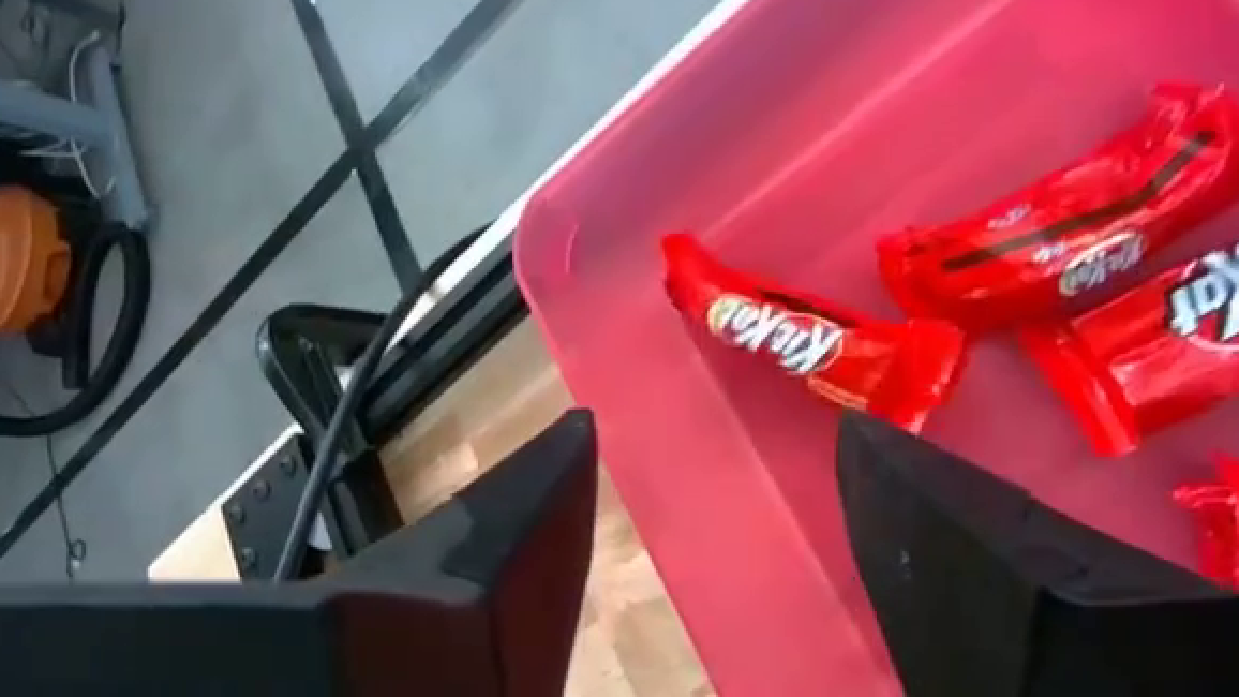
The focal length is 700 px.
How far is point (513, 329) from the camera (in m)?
0.262
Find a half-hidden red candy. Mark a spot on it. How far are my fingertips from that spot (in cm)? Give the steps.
Where the fingertips would meet: pixel (720, 438), depth ≈ 11.0 cm
Half-hidden red candy: pixel (1229, 320), depth ≈ 14.5 cm
Forward = object depth − fingertip depth = 14.5 − 11.0 = 3.5 cm
Right of the fingertips ≈ 11.1 cm
Down from the fingertips ≈ -1.8 cm
Total distance = √(forward² + right² + down²) = √(3.5² + 11.1² + (-1.8)²) = 11.8 cm
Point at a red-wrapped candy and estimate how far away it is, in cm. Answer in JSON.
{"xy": [879, 365], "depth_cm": 16.8}
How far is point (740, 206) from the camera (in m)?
0.221
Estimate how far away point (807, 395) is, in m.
0.206
